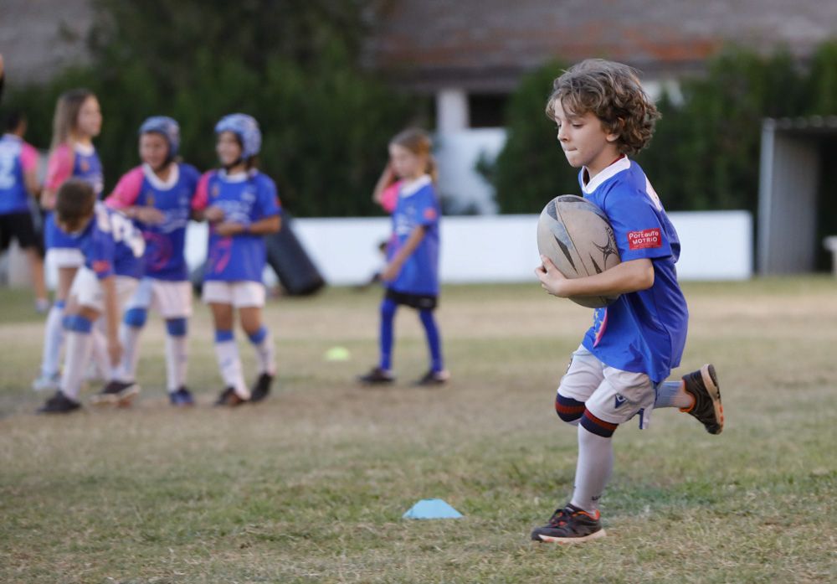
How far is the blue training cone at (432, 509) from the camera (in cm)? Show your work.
Edges: (402, 515), (461, 514)
Physical span ~ 22.7 cm
Span in the image = sqrt((461 - 402)**2 + (515 - 514)**2) = 59 px
Focal length ~ 2550 px
Depth = focal length * physical span / span in the image = 2550 * 22.7 / 59 = 981.1 cm
